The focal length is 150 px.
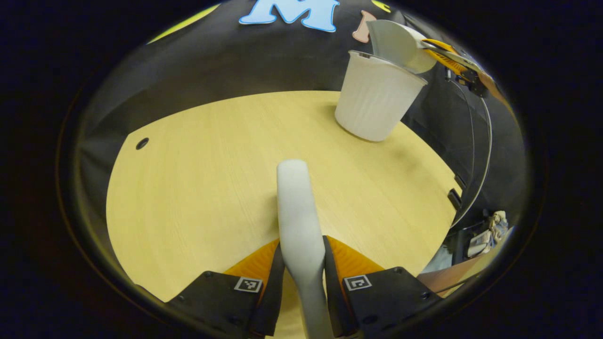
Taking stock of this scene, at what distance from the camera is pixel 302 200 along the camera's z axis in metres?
0.139

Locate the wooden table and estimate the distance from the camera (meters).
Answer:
(198, 188), 0.227 meters

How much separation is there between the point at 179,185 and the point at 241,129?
212mm

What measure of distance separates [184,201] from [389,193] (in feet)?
1.339

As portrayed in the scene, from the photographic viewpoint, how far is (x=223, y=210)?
213 mm

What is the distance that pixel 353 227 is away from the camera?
0.226 metres

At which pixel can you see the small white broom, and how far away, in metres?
(296, 207), 0.135 metres

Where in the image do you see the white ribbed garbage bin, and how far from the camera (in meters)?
(377, 101), 0.286 meters

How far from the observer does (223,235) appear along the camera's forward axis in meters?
0.188

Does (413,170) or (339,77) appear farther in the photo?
(339,77)

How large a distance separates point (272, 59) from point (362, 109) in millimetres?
380

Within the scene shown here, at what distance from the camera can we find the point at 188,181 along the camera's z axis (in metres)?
0.232

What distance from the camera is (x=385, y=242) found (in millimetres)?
210

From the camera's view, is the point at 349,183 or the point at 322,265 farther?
the point at 349,183

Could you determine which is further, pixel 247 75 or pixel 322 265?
pixel 247 75

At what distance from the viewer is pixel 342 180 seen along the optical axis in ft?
0.946

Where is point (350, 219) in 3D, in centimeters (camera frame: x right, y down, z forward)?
(8.4, 9.3, 23.6)

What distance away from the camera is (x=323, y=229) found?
0.724 ft

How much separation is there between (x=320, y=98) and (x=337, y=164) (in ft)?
1.261

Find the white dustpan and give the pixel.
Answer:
(398,44)

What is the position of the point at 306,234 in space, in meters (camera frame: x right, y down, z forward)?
(0.004, 0.061, 0.119)
